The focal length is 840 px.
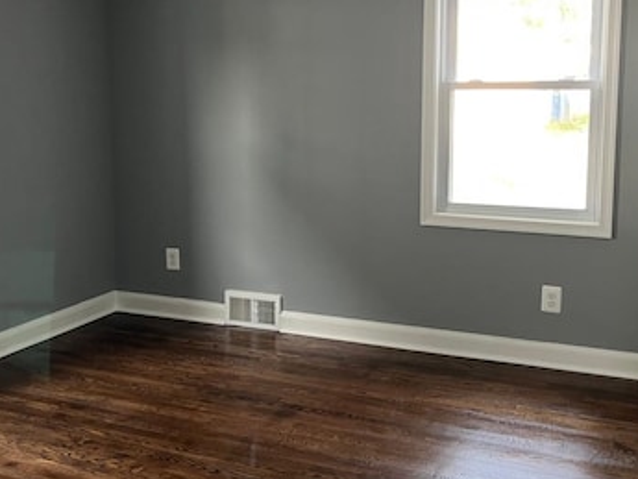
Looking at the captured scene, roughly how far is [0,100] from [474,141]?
2.42m

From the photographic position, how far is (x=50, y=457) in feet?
10.4

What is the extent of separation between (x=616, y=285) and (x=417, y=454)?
1450 mm

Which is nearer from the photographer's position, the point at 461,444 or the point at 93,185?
the point at 461,444

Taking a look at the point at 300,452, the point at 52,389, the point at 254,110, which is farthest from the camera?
the point at 254,110

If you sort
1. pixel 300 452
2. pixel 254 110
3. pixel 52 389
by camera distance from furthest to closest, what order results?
pixel 254 110 → pixel 52 389 → pixel 300 452

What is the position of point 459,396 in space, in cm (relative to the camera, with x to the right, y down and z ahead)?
(62, 70, 386)

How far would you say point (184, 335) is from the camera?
4.70m

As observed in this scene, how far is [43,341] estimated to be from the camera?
14.8 ft

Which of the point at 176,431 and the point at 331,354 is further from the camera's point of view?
the point at 331,354

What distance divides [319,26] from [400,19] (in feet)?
1.45

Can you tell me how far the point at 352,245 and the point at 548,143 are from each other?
3.69 feet

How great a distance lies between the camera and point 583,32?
401cm

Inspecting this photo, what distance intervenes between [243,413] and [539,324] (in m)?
1.57

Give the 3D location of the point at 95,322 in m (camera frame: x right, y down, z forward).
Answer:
(-1.32, 0.49, 4.89)

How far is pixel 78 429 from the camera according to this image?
3.41 metres

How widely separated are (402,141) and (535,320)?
3.63ft

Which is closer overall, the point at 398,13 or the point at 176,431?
the point at 176,431

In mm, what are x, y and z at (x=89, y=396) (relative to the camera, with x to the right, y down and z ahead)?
(-1042, 713, 3774)

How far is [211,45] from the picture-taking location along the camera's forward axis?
4668mm

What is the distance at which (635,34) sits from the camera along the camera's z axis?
12.7 ft

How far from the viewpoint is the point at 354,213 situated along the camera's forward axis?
4.51 meters

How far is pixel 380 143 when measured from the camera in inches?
173
